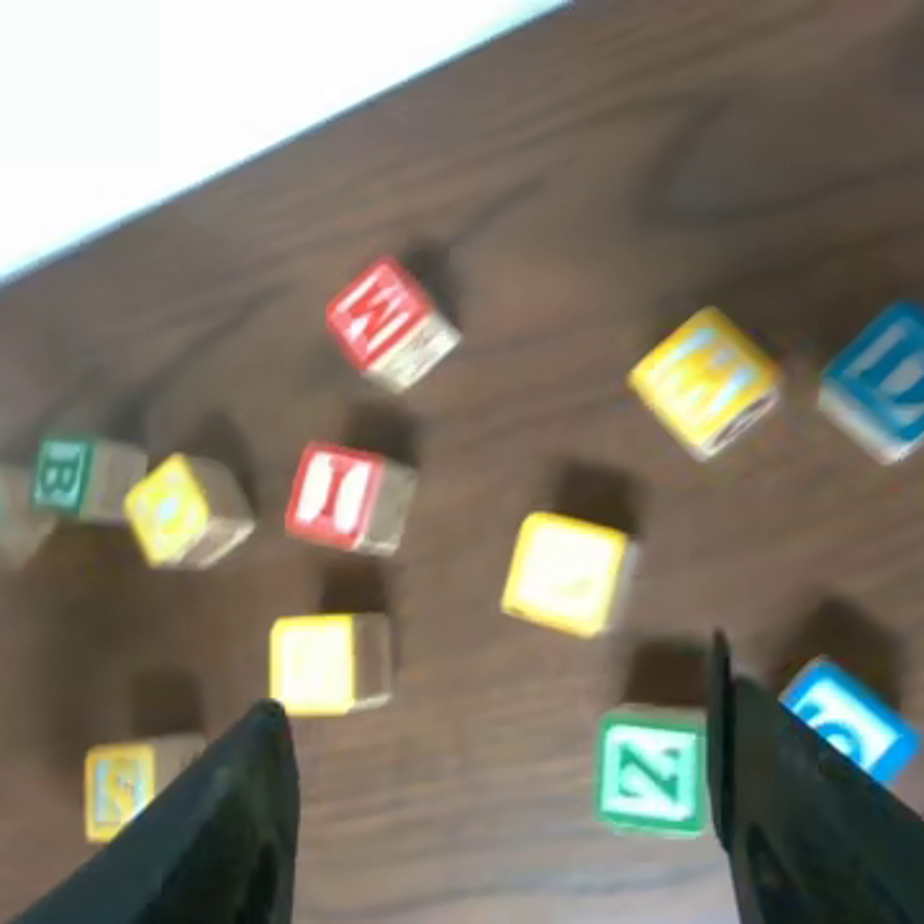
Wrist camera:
Considering only the image's vertical axis, the way the yellow block seen at (311,642) lies from the yellow cube seen at (704,381) is down.
Since the yellow block seen at (311,642) won't move, the yellow cube seen at (704,381) must go to the left in the image to meet it.
With respect to the yellow cube seen at (704,381), the red-framed cube seen at (355,486) is positioned to the left in the frame.
Toward the red-framed cube seen at (355,486), the yellow block seen at (311,642) must move in the image in this vertical direction: up.
